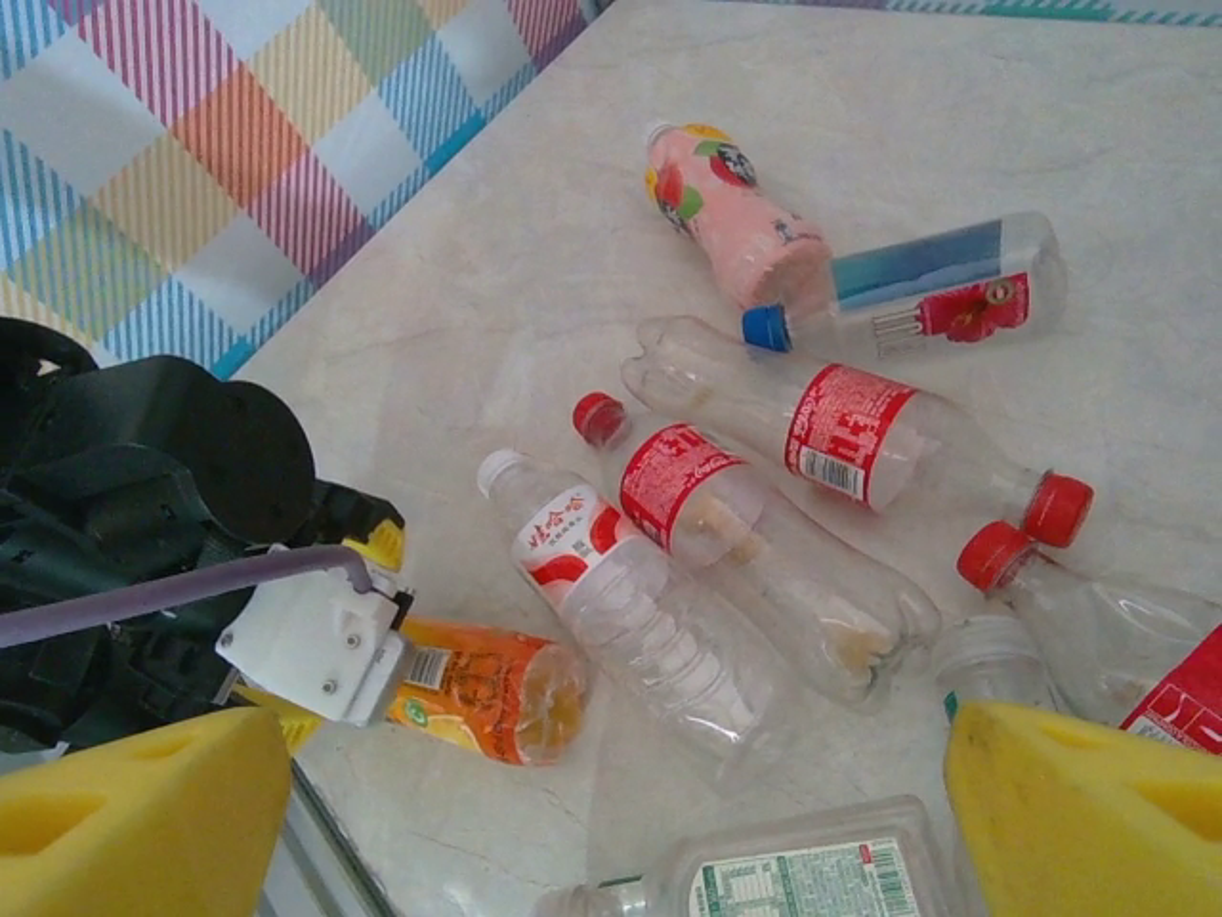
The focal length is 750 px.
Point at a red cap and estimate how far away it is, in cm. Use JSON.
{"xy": [1058, 507], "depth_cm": 30.9}
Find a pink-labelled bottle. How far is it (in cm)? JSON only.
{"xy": [770, 256], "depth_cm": 42.9}
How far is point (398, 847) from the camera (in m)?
0.384
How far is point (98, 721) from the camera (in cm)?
30.7
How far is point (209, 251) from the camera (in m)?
0.688
